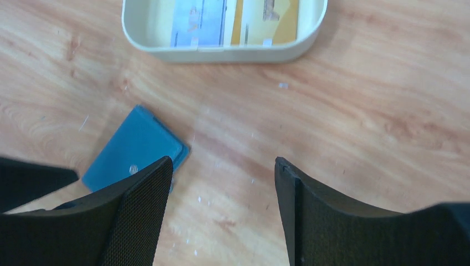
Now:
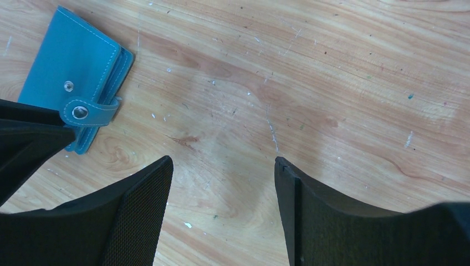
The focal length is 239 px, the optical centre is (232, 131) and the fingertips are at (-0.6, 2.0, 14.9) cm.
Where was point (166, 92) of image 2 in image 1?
[212, 181]
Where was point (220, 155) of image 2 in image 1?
[252, 240]
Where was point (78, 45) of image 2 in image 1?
[148, 138]
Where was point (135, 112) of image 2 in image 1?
[185, 193]
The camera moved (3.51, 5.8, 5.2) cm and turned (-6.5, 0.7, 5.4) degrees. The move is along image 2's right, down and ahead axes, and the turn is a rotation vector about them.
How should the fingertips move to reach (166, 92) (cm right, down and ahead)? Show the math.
In image 1: (212, 181)
Lens distortion: small
Corrected for the turn = (212, 181) rotated by (6.5, -0.7, -5.4) degrees = (213, 155)
Disparity in y = 155 - 92 = 63 px
Pixels from centre = 155 - 131 = 24 px
Depth = (focal length * move down - pixels from centre * move ahead) / disparity = (239 * 5.8 - 24 * 5.2) / 63 = (1386.2 - 124.8) / 63 = 1261.4 / 63 = 20.0 cm
Right of the camera = (x - centre x) * depth / focal length = (166 - 232) * 20.0 / 239 = -5.5 cm
Down from the camera = (y - centre y) * depth / focal length = (92 - 131) * 20.0 / 239 = -3.3 cm
From the fingertips = (right, down, depth) - fingertips = (-5.5, -3.3, 20.0) - (-0.6, 2.0, 14.9) = (-4.9, -5.3, 5.1) cm
Would the fingertips close on that exact spot? no
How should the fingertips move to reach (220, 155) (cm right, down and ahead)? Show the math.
In image 1: (252, 240)
Lens distortion: small
Corrected for the turn = (252, 240) rotated by (6.5, -0.7, -5.4) degrees = (257, 207)
Disparity in y = 207 - 155 = 52 px
Pixels from centre = 207 - 131 = 76 px
Depth = (focal length * move down - pixels from centre * move ahead) / disparity = (239 * 5.8 - 76 * 5.2) / 52 = (1386.2 - 395.2) / 52 = 991 / 52 = 19.1 cm
Right of the camera = (x - centre x) * depth / focal length = (220 - 232) * 19.1 / 239 = -1.0 cm
Down from the camera = (y - centre y) * depth / focal length = (155 - 131) * 19.1 / 239 = 1.9 cm
From the fingertips = (right, down, depth) - fingertips = (-1.0, 1.9, 19.1) - (-0.6, 2.0, 14.9) = (-0.4, -0.1, 4.2) cm
Would the fingertips close on that exact spot? no
